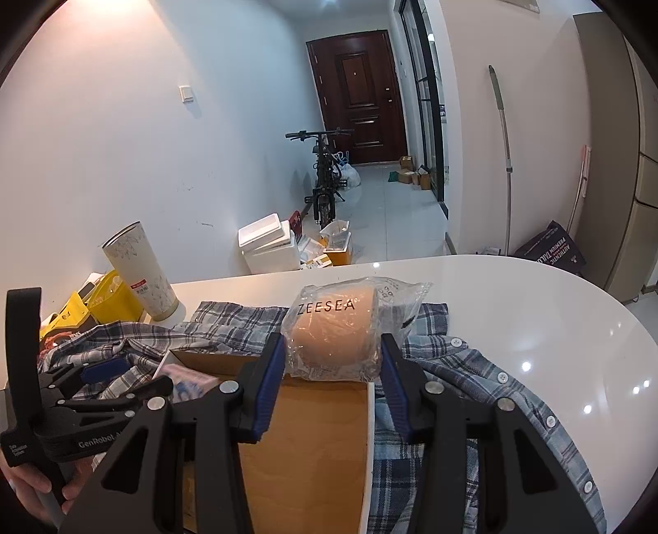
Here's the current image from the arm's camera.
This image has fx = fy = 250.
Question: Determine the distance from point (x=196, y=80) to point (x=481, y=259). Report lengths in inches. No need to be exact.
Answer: Just about 57 inches.

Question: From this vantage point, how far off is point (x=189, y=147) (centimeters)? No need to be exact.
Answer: About 95 centimeters.

